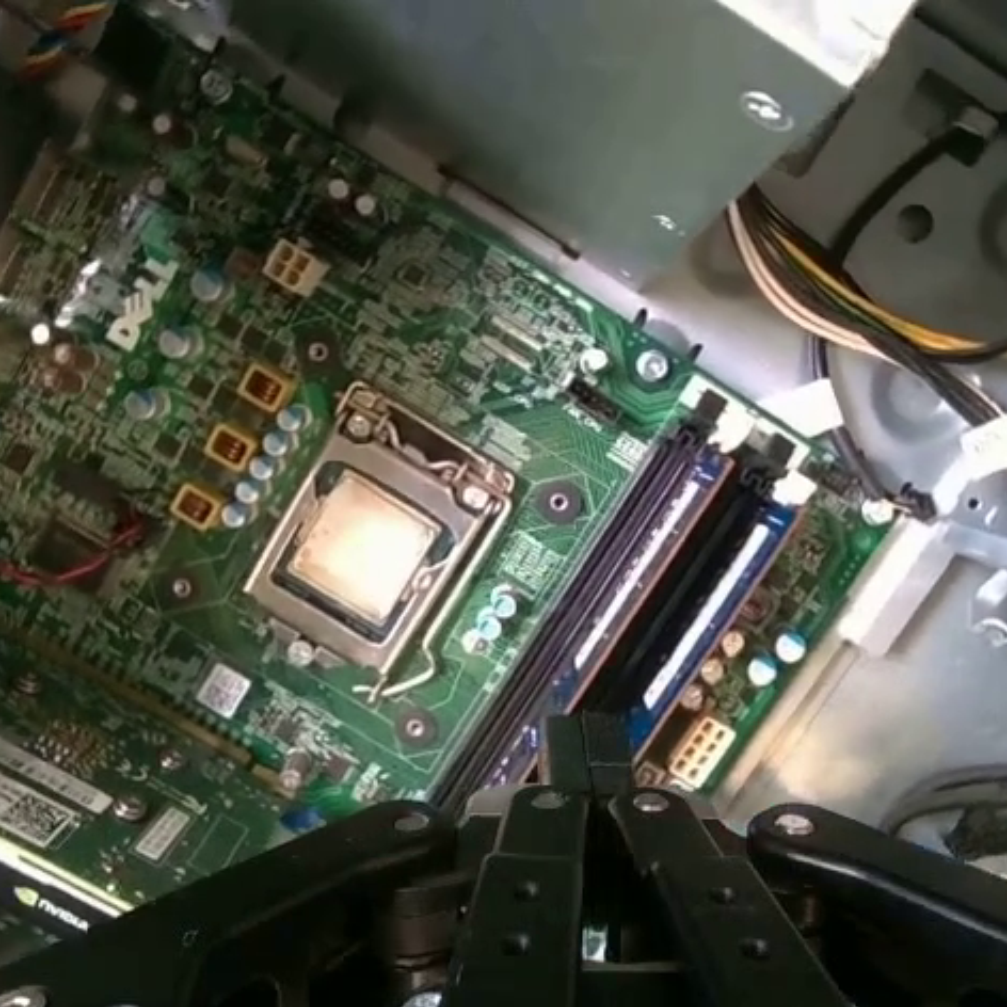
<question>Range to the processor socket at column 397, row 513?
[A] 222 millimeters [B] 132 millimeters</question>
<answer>[A] 222 millimeters</answer>
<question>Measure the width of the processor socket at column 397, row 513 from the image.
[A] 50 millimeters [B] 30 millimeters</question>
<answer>[A] 50 millimeters</answer>
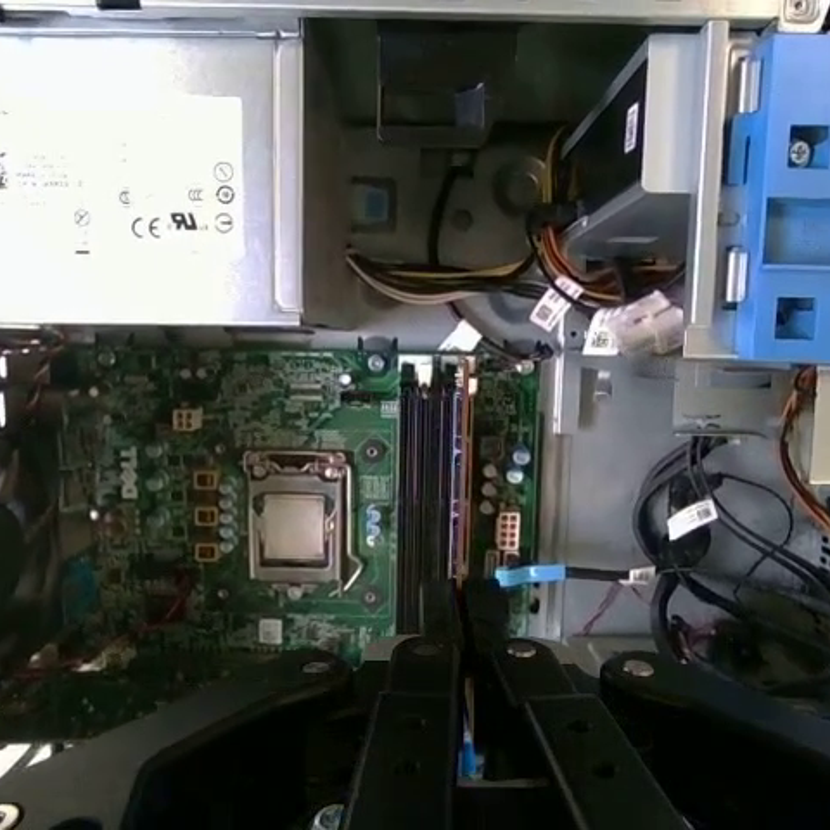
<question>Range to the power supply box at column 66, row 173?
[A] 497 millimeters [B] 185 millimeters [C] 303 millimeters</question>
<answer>[B] 185 millimeters</answer>
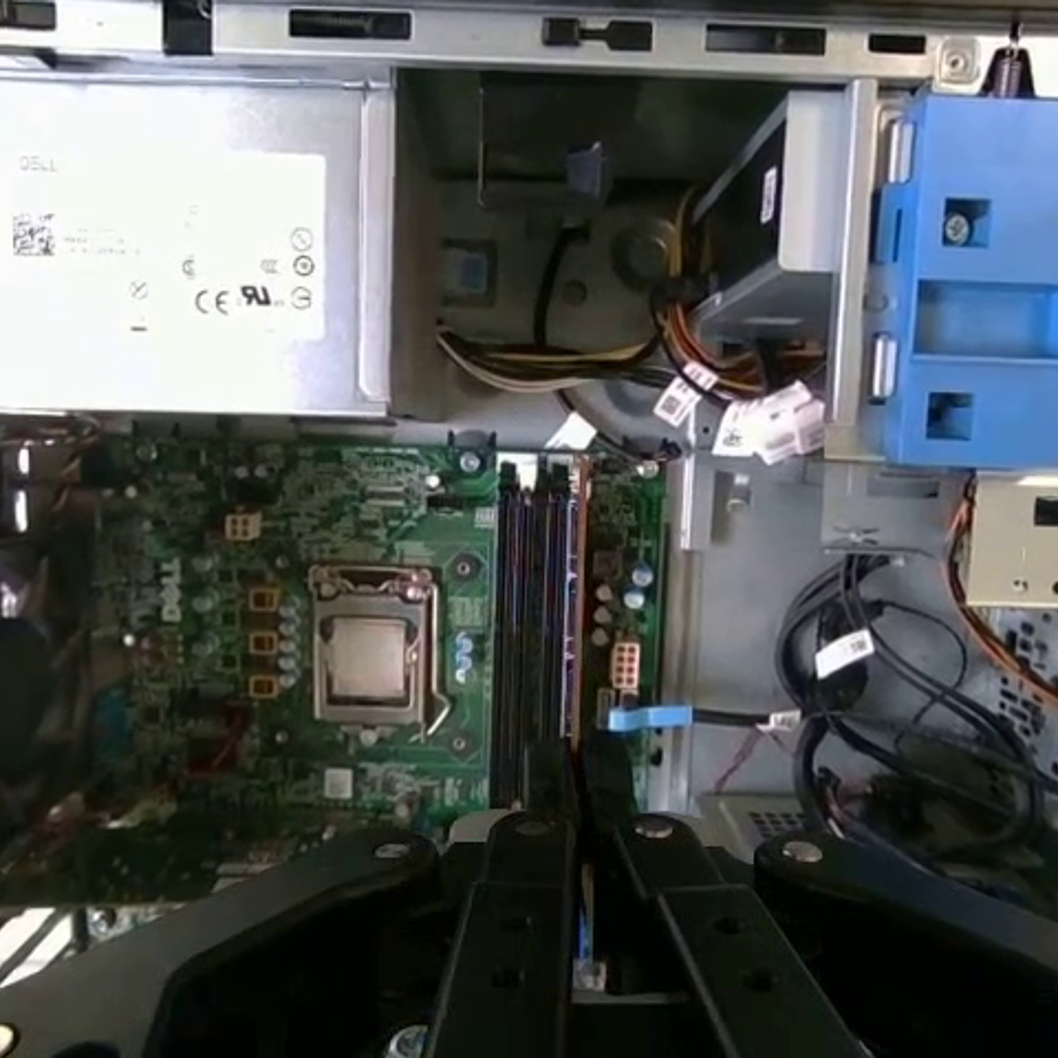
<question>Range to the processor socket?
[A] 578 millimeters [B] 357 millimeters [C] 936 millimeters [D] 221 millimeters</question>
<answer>[B] 357 millimeters</answer>
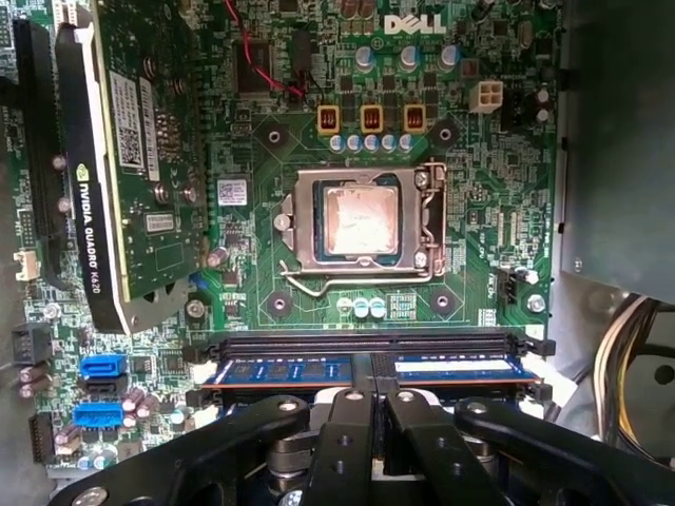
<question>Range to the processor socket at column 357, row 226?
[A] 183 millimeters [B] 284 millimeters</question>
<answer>[A] 183 millimeters</answer>
